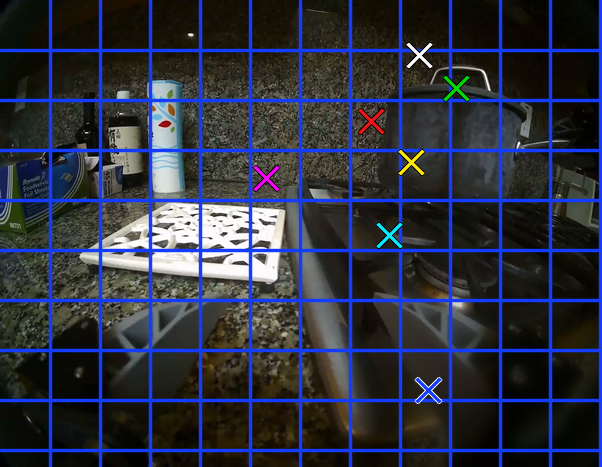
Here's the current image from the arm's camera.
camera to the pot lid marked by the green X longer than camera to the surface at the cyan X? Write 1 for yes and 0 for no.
0
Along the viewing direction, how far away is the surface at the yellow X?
0.211 m
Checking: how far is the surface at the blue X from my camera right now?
0.069 m
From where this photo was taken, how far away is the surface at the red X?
0.557 m
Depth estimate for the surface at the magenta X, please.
0.589 m
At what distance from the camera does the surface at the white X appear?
0.498 m
